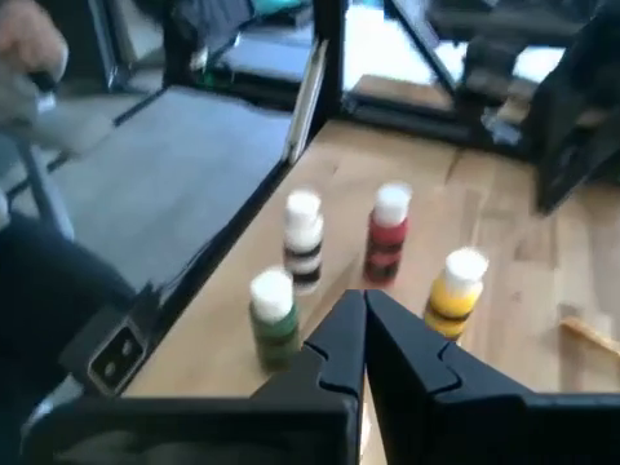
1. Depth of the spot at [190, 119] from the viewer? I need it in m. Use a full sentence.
The camera is separated from the spot at [190, 119] by 2.182 m.
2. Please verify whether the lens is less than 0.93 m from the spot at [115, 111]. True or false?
false
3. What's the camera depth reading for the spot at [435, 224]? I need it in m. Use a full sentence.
In this image, the depth of the spot at [435, 224] is roughly 0.452 m.
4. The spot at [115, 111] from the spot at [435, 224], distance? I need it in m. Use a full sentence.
The distance separating the spot at [115, 111] and the spot at [435, 224] is roughly 2.229 m.
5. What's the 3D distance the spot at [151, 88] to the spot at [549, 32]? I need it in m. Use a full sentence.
The spot at [151, 88] and the spot at [549, 32] are 2.246 m apart.
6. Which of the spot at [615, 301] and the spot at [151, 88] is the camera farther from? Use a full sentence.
Of the spot at [615, 301] and the spot at [151, 88], the camera is farther from the spot at [151, 88].
